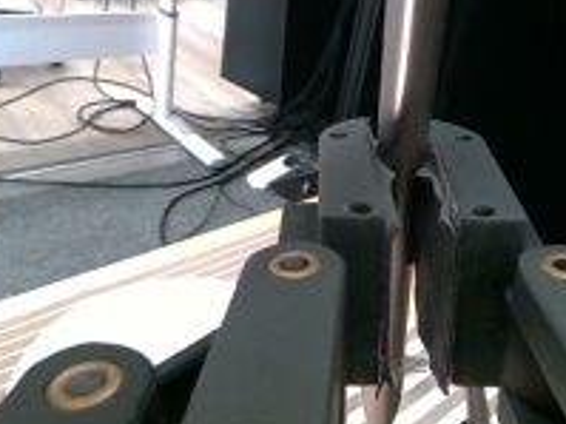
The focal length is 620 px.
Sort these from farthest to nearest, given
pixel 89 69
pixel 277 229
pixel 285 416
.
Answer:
pixel 89 69, pixel 277 229, pixel 285 416

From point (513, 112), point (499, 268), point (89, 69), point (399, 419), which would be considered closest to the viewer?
point (499, 268)

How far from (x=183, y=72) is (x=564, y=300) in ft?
8.860

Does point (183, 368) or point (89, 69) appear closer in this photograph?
point (183, 368)

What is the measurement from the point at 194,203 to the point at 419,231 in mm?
1752

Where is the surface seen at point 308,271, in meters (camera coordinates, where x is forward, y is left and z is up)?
(0.075, -0.003, -0.007)

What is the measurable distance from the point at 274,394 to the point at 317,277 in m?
0.019

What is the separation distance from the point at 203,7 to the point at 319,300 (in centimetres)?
370.0

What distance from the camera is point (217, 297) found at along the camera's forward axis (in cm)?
49.6

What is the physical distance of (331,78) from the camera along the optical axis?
2038 millimetres

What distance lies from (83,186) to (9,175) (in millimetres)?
204

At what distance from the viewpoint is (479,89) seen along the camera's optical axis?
118.4 cm

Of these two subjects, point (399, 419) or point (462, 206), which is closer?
point (462, 206)

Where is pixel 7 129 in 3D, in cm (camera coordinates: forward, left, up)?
(205.5, 86.3, 26.4)

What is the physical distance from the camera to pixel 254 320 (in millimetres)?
67

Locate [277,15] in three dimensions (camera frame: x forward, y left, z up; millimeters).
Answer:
(2049, 14, 656)

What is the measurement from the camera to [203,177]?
6.424 feet

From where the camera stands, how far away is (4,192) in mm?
1760

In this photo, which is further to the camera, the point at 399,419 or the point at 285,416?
the point at 399,419

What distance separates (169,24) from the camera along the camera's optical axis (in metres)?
2.047

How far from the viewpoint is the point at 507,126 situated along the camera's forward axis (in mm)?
1147

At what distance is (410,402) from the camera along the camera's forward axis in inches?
18.43

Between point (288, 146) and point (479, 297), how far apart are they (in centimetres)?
211.3
